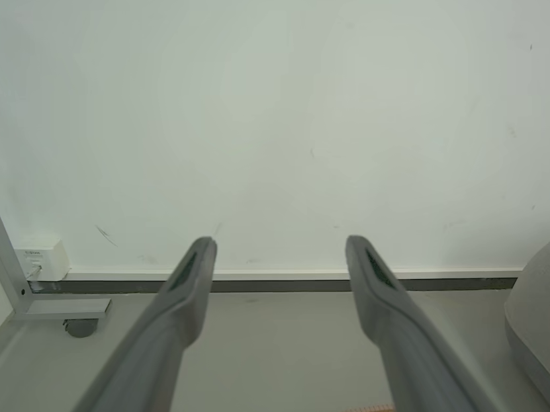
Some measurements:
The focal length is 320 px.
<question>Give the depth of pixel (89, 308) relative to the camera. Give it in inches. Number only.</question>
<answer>26.0</answer>
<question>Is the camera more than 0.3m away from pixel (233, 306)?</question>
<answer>yes</answer>
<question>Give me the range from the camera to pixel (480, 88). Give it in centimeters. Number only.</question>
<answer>64.4</answer>
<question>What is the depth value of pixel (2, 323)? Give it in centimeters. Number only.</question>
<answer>59.9</answer>
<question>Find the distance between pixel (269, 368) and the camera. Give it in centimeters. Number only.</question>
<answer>64.1</answer>
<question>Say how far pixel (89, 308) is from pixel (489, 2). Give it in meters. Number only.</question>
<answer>0.972</answer>
